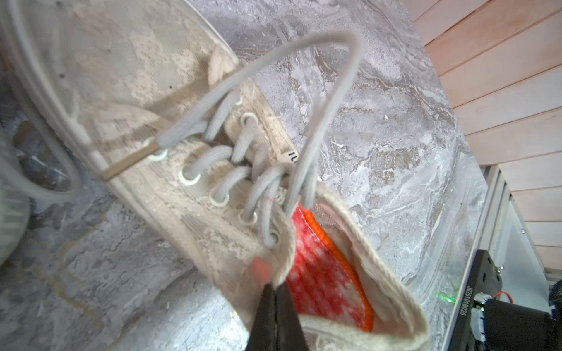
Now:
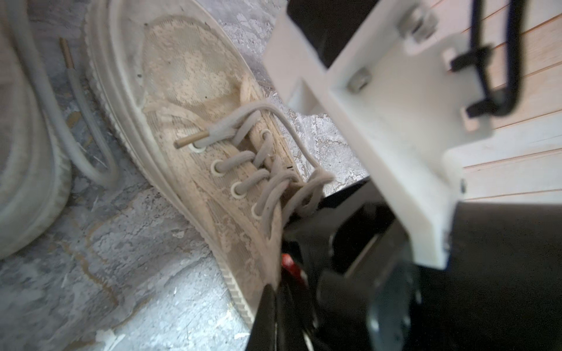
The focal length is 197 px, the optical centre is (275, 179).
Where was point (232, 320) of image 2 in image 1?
[238, 330]
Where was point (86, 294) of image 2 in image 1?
[66, 320]
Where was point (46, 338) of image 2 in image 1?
out of view
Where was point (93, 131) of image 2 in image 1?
[48, 141]
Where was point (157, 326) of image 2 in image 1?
[150, 345]
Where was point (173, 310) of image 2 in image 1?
[167, 326]
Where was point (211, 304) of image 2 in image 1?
[212, 315]
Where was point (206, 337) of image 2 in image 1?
[209, 350]
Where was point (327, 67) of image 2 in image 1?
moved
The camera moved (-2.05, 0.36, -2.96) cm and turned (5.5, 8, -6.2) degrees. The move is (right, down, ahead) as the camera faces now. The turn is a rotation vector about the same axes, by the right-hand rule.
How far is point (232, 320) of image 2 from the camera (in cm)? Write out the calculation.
Same point in image 1: (238, 330)
Lens distortion: small, but non-square pixels can throw off triangulation
Depth by eye ~ 14.5 cm
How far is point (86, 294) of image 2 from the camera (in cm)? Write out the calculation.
Same point in image 1: (66, 320)
Lens distortion: small, but non-square pixels can throw off triangulation
Depth by eye ~ 10.3 cm
